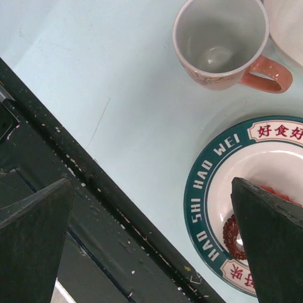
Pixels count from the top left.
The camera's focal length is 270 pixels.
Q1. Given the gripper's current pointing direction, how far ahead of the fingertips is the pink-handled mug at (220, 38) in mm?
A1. 207 mm

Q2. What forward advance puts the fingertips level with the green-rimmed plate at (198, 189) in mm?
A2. 86 mm

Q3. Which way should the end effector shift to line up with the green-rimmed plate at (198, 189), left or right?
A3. right

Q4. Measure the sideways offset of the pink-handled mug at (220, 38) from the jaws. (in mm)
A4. right 76 mm

